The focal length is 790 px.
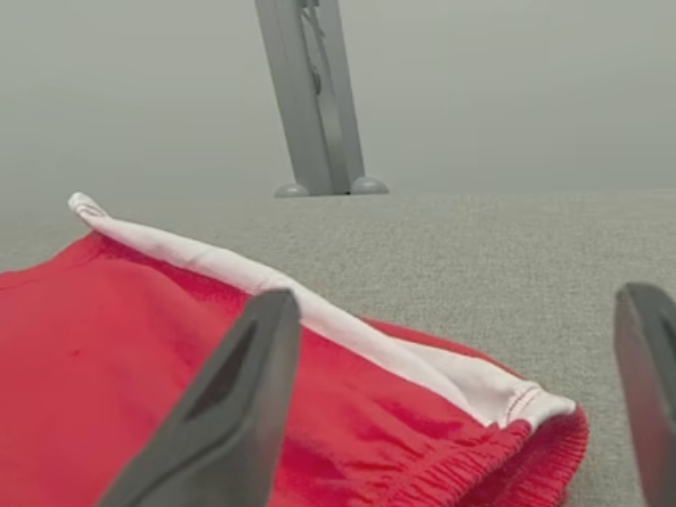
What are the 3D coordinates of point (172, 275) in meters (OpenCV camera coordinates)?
(-0.076, 0.010, 0.383)

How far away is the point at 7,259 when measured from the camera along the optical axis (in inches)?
18.85

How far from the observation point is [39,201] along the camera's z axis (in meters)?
0.88

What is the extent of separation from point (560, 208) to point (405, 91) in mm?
327

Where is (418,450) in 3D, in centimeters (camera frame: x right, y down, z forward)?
(2.3, 5.5, 22.5)

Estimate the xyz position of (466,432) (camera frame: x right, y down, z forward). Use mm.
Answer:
(39, 54, 241)

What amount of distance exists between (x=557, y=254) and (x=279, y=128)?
436mm

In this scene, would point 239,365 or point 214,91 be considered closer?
point 239,365

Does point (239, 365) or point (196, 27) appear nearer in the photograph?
point (239, 365)

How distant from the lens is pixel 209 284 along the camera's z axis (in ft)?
1.22

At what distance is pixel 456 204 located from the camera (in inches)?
18.29

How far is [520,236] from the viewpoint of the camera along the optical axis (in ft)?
1.35

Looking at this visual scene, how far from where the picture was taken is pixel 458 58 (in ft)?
2.31

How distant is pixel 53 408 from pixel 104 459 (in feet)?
0.12

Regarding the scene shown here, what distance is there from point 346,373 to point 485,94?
0.50 metres

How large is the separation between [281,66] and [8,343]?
46.6cm

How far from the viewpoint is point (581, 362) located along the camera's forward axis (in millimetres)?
313

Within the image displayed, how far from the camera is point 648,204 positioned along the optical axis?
431 millimetres

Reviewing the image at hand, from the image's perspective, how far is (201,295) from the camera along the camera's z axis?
37.1cm

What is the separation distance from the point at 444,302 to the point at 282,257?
10.0cm
